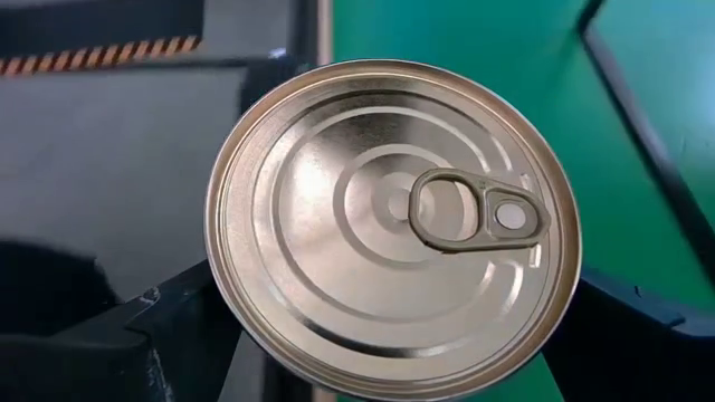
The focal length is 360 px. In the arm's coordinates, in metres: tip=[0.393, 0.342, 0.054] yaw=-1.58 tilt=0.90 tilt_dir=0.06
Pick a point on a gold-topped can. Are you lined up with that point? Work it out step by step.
Gold-topped can: pixel (393, 228)
Going straight down, the gripper lands at: (391, 263)
Offset right in the image: about 0.000 m
Offset up in the image: about -0.003 m
Image right, in the arm's axes = (cos(yaw), sin(yaw)) = (cos(-1.58), sin(-1.58)) = (-0.009, -1.000)
Image up, in the arm's axes = (-sin(yaw), cos(yaw)) = (1.000, -0.009)
Move = offset right * image right + offset up * image up = 0.000 * (-0.009, -1.000) + (-0.003) * (1.000, -0.009) = (-0.003, 0.000) m
Goal = tip + move = (0.393, 0.342) + (-0.003, 0.000) = (0.390, 0.342) m
Length of the move = sqrt((-0.003)^2 + 0.000^2) = 0.003 m
Lined up (within 0.02 m)? 0.003 < 0.02, so yes
